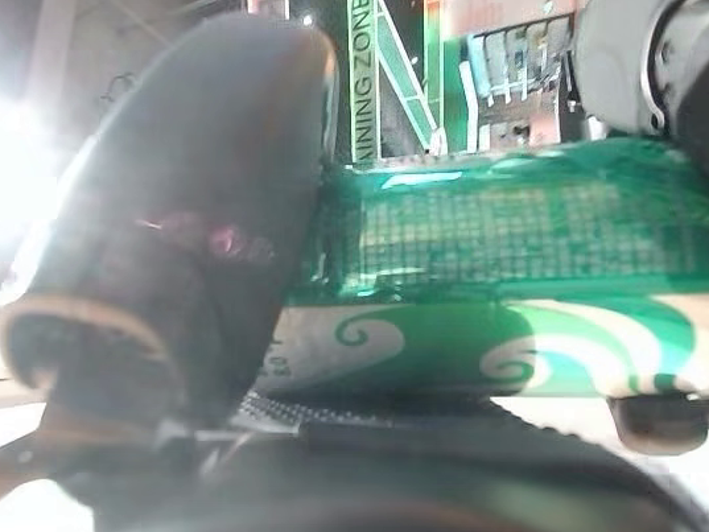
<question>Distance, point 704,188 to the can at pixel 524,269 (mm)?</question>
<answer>~39 mm</answer>
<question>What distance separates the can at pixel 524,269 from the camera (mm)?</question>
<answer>~78 mm</answer>
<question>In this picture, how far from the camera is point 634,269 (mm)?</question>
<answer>~80 mm</answer>
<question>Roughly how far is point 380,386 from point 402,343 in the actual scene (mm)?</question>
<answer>~10 mm</answer>
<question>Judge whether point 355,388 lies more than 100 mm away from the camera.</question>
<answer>No</answer>
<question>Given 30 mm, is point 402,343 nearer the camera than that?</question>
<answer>No</answer>
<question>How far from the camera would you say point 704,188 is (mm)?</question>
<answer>~83 mm</answer>
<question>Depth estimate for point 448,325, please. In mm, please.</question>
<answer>~77 mm</answer>
